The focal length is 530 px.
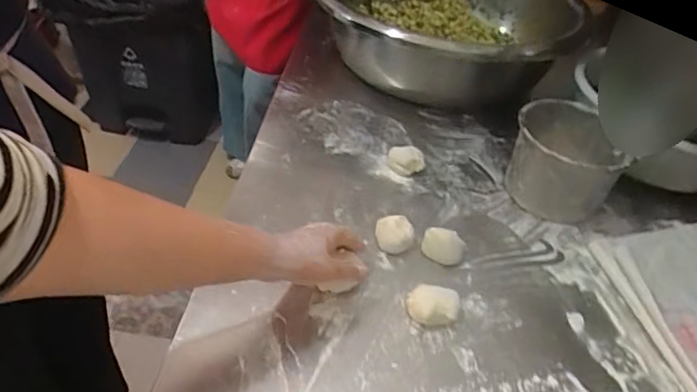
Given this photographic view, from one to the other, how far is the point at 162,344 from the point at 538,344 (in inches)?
43.00

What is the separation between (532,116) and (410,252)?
0.282m

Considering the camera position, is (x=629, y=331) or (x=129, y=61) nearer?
(x=629, y=331)

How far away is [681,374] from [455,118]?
0.493 metres

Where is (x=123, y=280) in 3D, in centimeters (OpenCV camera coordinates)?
(-17.0, 6.4, 39.8)

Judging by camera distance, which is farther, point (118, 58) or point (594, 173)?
point (118, 58)

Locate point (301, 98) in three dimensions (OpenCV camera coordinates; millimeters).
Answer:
(-81, -167, 903)

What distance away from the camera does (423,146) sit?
79.9 cm

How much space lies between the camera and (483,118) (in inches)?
39.72

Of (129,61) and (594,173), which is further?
(129,61)

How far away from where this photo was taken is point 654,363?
0.566 meters

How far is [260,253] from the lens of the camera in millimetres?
470

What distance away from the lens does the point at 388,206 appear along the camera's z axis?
2.294ft

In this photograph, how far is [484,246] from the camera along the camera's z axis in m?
0.664

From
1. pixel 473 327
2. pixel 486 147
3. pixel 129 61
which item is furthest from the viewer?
pixel 129 61

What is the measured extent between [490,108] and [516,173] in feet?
0.944

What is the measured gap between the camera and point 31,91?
2.057 feet

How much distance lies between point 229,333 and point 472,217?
0.351 metres

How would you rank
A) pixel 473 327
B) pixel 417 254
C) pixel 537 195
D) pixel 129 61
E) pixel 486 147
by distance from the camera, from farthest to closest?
pixel 129 61
pixel 486 147
pixel 537 195
pixel 417 254
pixel 473 327

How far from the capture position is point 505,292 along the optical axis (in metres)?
0.617

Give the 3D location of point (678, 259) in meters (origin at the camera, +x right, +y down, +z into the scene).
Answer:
(0.409, 0.079, 0.654)

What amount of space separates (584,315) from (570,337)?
4.5 centimetres

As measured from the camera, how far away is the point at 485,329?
1.885 ft
